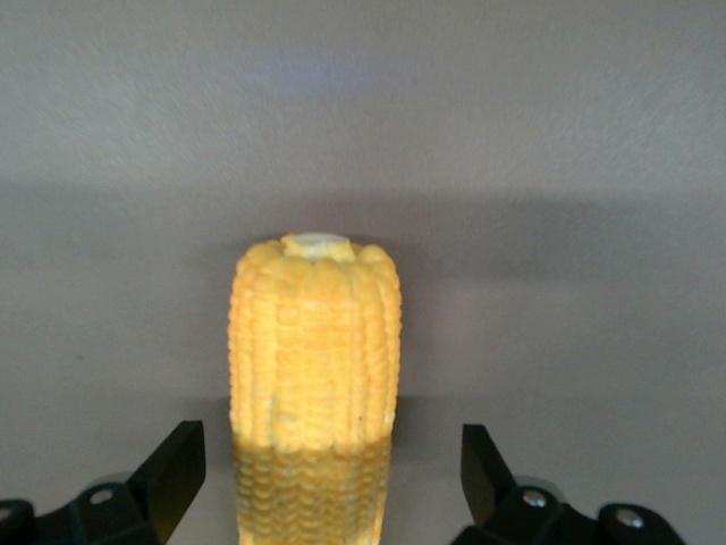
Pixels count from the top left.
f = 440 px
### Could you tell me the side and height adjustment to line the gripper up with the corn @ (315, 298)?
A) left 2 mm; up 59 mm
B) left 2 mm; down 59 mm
A)

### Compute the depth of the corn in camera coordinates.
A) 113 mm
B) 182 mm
A)

